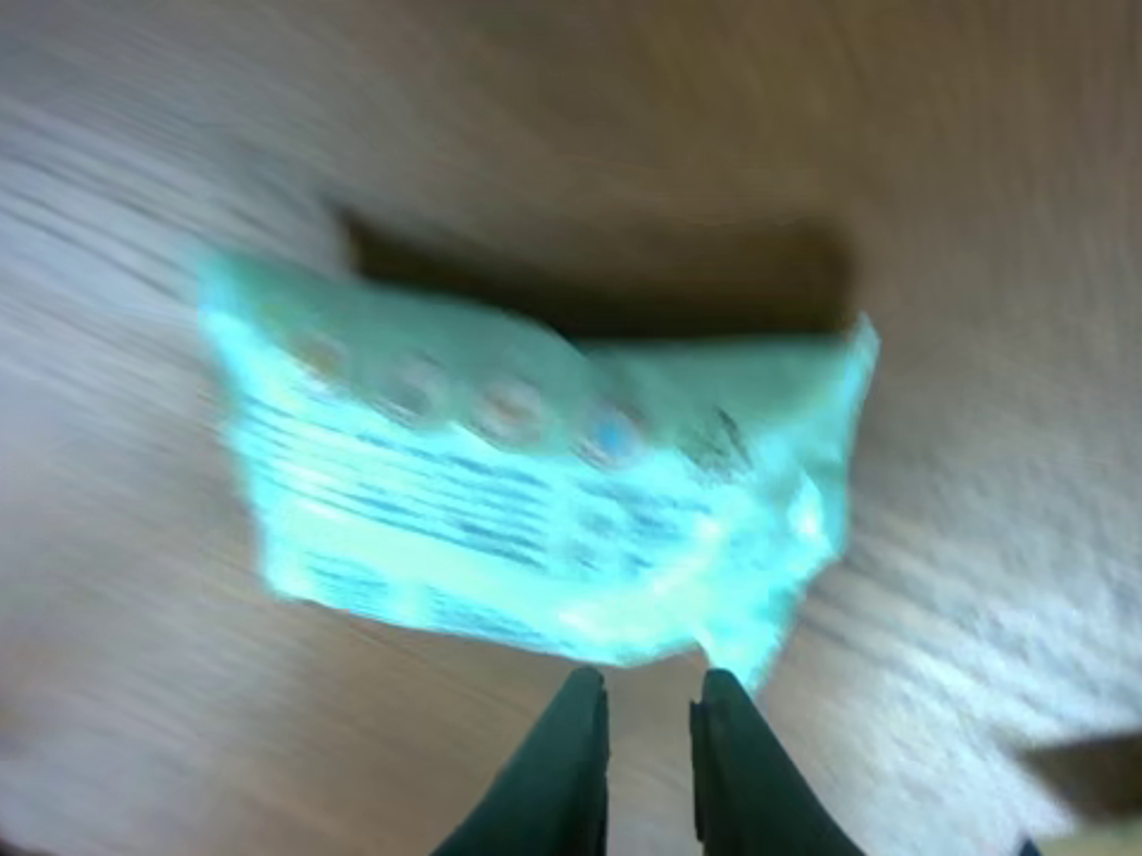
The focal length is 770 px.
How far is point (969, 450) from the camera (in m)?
0.144
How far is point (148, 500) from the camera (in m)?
0.207
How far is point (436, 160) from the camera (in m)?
0.144
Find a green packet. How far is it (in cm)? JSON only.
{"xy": [536, 486], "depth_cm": 13.0}
